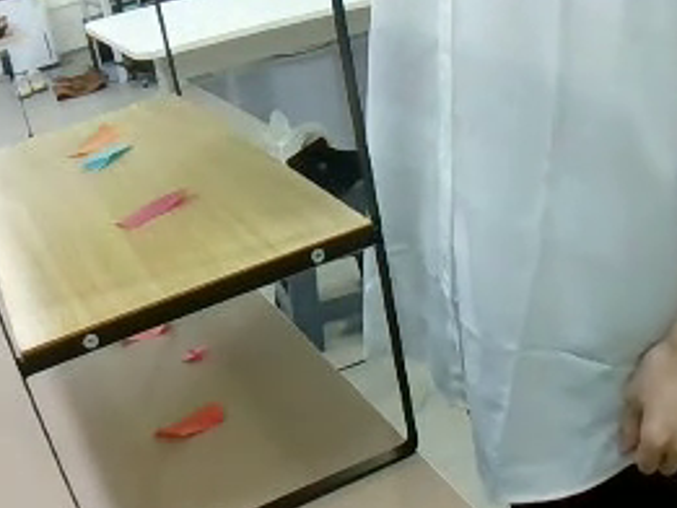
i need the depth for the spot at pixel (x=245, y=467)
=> 60 cm.
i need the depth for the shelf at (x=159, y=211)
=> 59 cm.
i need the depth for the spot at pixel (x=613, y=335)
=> 68 cm.
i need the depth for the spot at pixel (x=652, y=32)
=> 58 cm.
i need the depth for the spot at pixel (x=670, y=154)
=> 61 cm.
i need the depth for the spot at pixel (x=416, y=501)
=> 54 cm.
